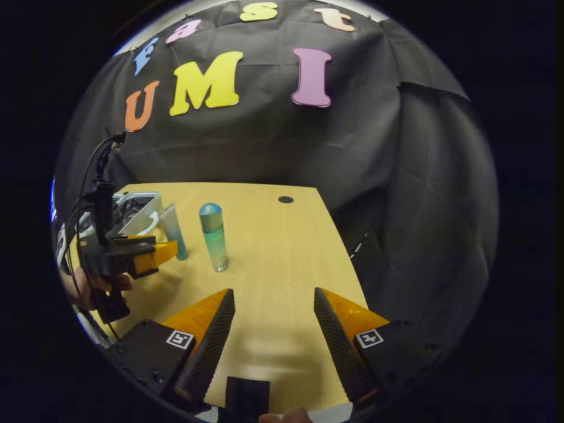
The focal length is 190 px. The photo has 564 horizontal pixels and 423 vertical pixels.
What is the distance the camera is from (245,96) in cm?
57.4

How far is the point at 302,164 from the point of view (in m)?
0.714

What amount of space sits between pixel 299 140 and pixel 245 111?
25.0cm

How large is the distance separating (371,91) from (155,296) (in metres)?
1.006

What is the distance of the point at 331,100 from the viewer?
1.911 ft

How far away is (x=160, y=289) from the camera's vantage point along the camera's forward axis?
9.94 inches

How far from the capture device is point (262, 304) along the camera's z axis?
0.261 meters

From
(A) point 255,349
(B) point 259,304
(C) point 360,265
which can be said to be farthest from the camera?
(C) point 360,265

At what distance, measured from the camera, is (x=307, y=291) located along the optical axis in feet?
0.954

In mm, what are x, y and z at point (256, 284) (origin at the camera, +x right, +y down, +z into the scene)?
(-44, 144, 300)

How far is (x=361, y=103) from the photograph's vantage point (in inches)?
23.02

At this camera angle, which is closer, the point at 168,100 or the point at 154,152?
the point at 168,100

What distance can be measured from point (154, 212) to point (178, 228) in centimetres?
20.7

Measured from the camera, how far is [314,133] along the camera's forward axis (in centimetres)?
64.8

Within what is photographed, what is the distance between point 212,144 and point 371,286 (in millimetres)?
1092

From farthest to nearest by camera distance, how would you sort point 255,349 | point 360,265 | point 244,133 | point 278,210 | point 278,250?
1. point 360,265
2. point 244,133
3. point 278,210
4. point 278,250
5. point 255,349

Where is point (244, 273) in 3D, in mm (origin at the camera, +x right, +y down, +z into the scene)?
(-69, 131, 322)

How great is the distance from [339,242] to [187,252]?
34.7cm

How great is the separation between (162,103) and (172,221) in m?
0.758

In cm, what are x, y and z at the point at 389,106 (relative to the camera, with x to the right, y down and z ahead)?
(47.3, -52.0, 58.1)

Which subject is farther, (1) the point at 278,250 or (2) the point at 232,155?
(2) the point at 232,155

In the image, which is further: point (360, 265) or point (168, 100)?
point (360, 265)

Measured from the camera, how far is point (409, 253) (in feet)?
2.110
